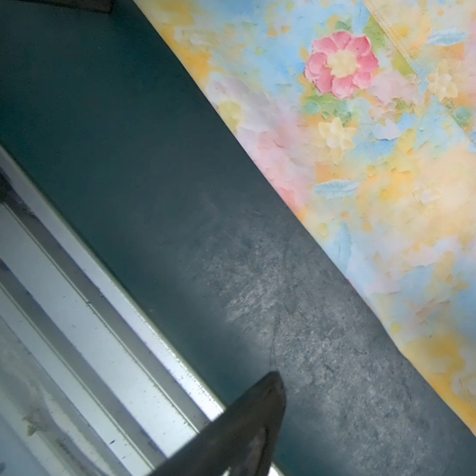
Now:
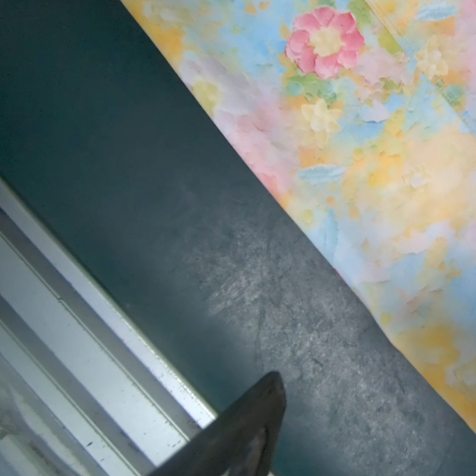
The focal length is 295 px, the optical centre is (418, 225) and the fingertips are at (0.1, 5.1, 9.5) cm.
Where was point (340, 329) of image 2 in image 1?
[351, 337]
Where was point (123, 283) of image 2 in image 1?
[147, 289]
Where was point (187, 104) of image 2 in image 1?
[210, 122]
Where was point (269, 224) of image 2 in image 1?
[285, 236]
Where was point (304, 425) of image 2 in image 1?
[315, 429]
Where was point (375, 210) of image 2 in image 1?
[387, 224]
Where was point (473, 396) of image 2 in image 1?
out of view
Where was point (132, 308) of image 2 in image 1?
[155, 313]
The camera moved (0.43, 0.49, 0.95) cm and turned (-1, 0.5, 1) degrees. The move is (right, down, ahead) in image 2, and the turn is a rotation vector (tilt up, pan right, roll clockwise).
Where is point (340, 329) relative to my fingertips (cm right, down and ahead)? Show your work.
Match in image 1: (351, 337)
Lens distortion: small
Without the rotation = (351, 337) rotated by (1, -0.5, -1) degrees = (351, 333)
Shift in x = 351 - 340 = 11 px
Pixels from centre = 351 - 418 = -67 px
Depth = (focal length · move right - pixels from centre · move ahead) / shift = (295 · 0.43 - (-67) · 0.95) / 11 = (126.85 - (-63.65)) / 11 = 190.5 / 11 = 17.3 cm
Right of the camera ≈ -4.6 cm
Down from the camera ≈ 5.8 cm
From the fingertips = (right, down, depth) - fingertips = (-4.6, 5.8, 17.3) - (0.1, 5.1, 9.5) = (-4.7, 0.7, 7.8) cm
Between the fingers? no
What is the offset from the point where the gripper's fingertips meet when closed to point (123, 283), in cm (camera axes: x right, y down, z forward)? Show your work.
Match in image 1: (147, 289)
Lens distortion: small
Without the rotation = (147, 289) rotated by (1, -0.5, -1) degrees = (144, 289)
Shift in x = 144 - 123 = 21 px
Pixels from centre = 144 - 418 = -274 px
Depth = (focal length · move right - pixels from centre · move ahead) / shift = (295 · 0.43 - (-274) · 0.95) / 21 = (126.85 - (-260.3)) / 21 = 387.15 / 21 = 18.4 cm
Right of the camera ≈ -18.5 cm
Down from the camera ≈ 3.4 cm
From the fingertips = (right, down, depth) - fingertips = (-18.5, 3.4, 18.4) - (0.1, 5.1, 9.5) = (-18.6, -1.7, 8.9) cm
Between the fingers? no
